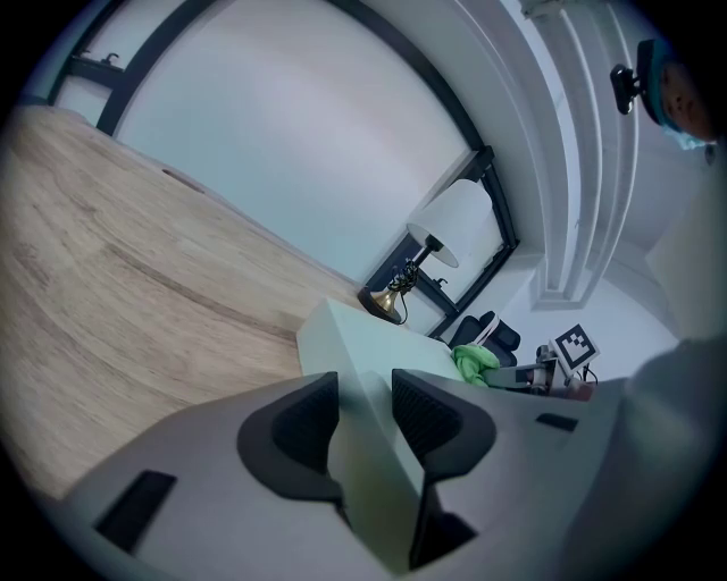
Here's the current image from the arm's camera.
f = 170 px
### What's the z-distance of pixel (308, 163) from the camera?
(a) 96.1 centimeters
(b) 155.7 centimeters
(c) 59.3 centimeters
c

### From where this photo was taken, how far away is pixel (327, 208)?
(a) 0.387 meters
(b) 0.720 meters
b

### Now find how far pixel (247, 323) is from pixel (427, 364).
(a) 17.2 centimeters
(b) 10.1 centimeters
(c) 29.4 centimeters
a

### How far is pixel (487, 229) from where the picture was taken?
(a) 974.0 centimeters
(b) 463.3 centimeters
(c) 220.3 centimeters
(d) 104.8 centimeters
d

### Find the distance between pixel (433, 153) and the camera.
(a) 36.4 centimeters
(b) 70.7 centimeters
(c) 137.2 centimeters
b

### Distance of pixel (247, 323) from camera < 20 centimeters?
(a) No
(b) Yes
b

